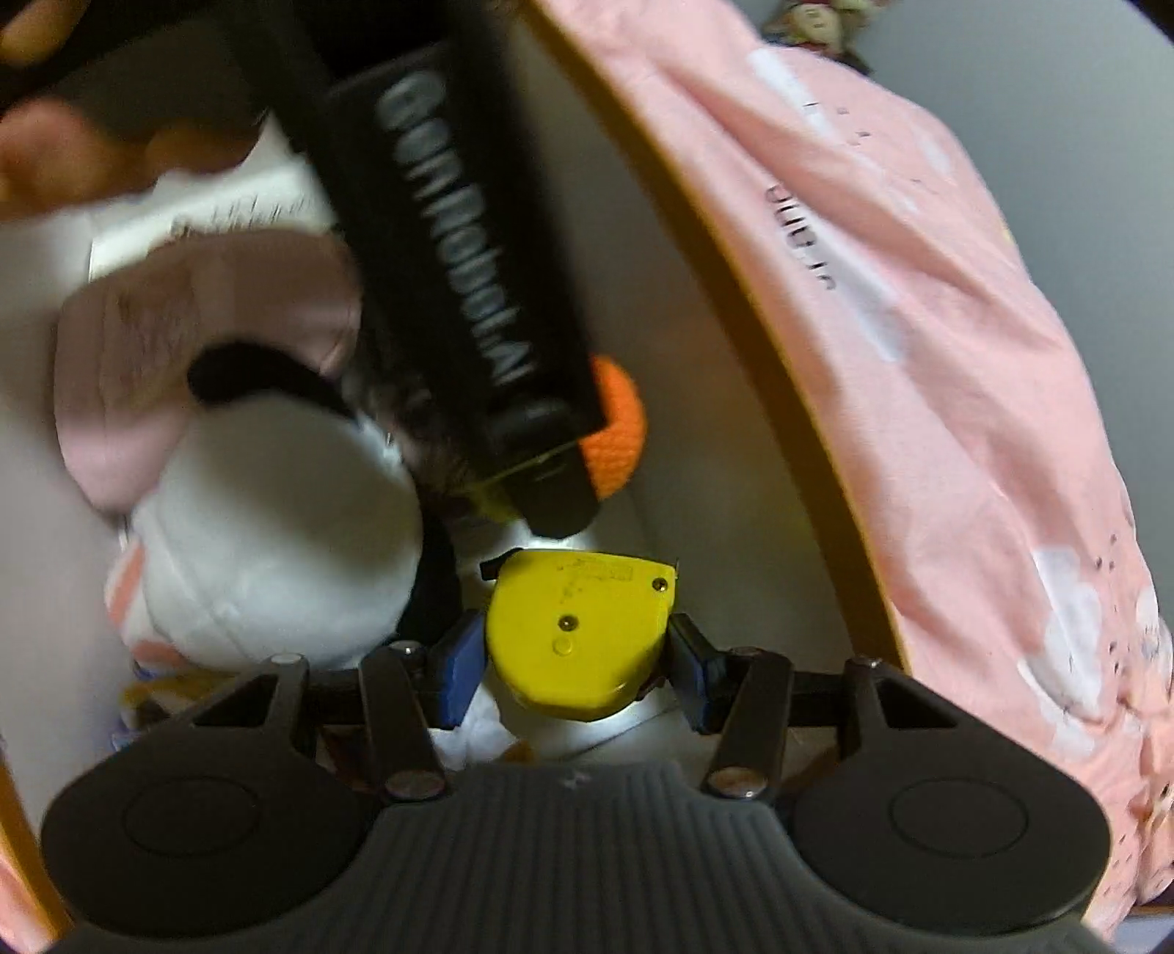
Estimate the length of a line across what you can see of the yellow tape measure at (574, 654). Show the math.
Actual size ~ 4.3 cm
Endpoints: (566, 719), (587, 551)
Apparent size = sqrt((587 - 566)**2 + (719 - 551)**2) = 169 px
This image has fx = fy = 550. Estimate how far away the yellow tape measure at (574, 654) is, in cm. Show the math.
Depth = focal length * actual size / apparent size = 550 * 4.3 / 169 = 14.0 cm
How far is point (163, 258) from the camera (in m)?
0.14
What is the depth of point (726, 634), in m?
0.19
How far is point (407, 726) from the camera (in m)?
0.07
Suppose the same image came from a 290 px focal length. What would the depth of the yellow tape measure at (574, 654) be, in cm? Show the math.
Depth = focal length * actual size / apparent size = 290 * 4.3 / 169 = 7.4 cm
